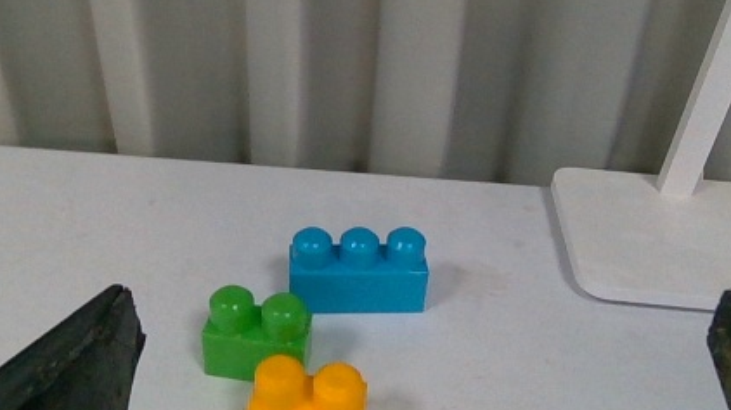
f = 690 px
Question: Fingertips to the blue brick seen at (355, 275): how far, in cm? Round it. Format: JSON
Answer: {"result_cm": 37}

